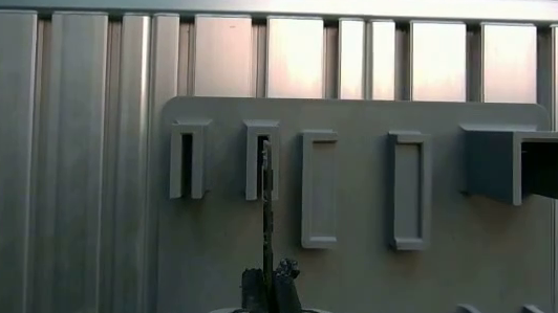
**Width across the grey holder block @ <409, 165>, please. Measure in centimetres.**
2.0 cm

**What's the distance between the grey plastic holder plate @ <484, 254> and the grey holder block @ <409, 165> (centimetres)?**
6.5 cm

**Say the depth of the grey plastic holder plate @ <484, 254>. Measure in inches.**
8.6 in

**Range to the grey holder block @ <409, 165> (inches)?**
8.3 in

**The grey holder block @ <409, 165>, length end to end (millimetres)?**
59 mm

